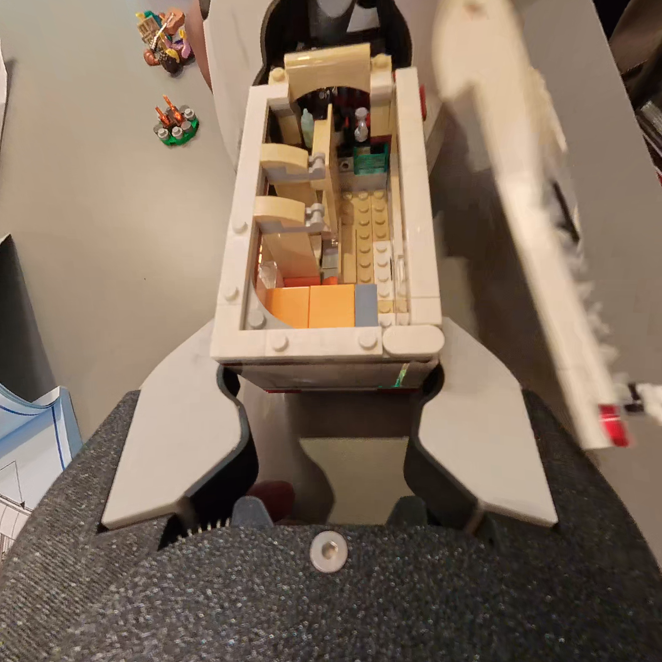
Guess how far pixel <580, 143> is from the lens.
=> 17.8 centimetres.
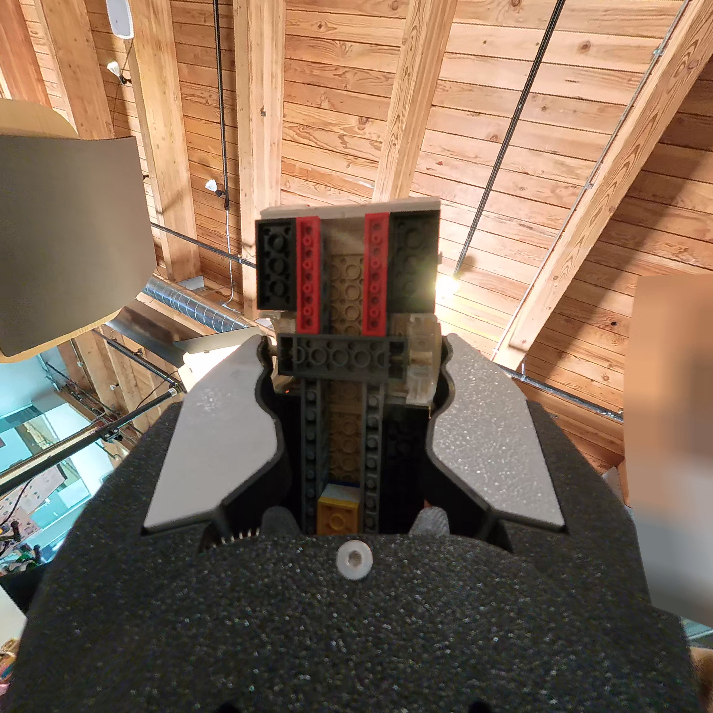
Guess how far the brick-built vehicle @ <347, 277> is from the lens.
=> 11.0 centimetres.
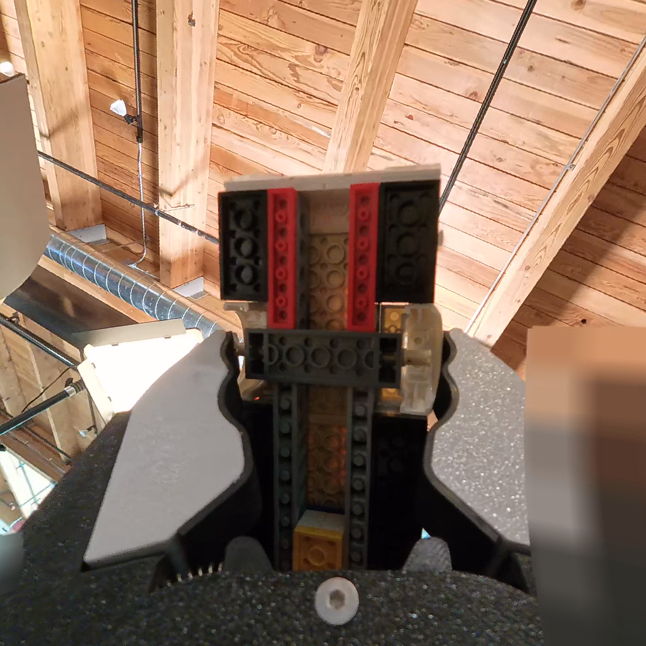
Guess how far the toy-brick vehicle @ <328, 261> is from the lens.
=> 11.5 centimetres.
